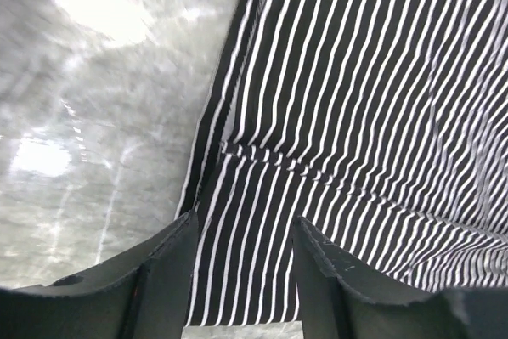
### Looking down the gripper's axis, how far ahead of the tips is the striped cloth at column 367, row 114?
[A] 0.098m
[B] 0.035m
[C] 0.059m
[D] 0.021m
[A]

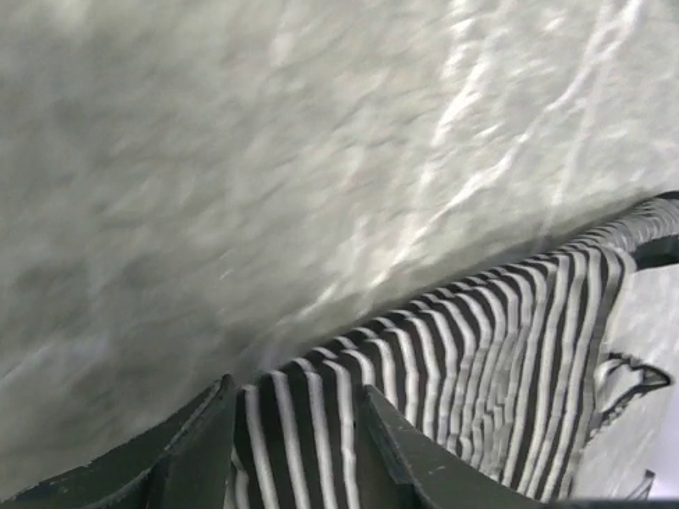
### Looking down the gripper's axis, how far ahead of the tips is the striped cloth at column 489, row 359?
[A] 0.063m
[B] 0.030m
[A]

